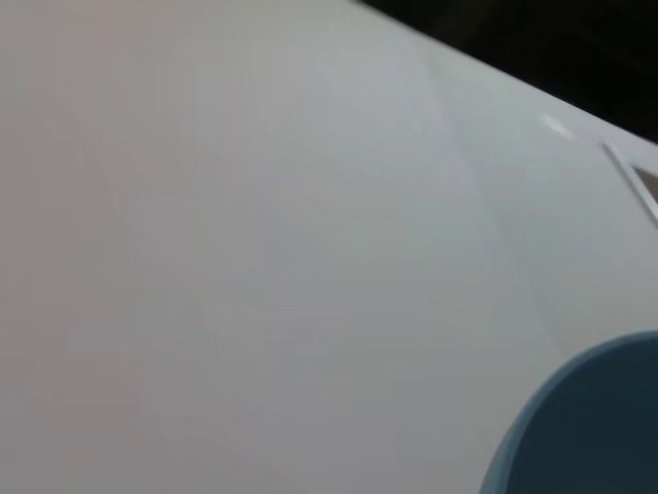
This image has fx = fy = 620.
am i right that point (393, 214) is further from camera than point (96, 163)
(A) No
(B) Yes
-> B
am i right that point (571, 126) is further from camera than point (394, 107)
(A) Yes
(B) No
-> A
